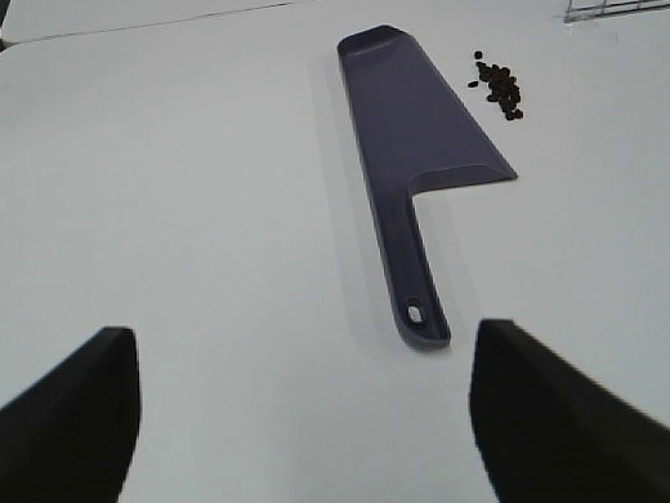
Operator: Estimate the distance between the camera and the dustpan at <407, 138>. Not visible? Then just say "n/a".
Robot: Approximately 48.9 cm.
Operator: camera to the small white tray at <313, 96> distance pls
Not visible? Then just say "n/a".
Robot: n/a
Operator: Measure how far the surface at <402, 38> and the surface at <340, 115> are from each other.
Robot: Approximately 10.1 cm.
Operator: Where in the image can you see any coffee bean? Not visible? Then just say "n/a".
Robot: <497, 88>
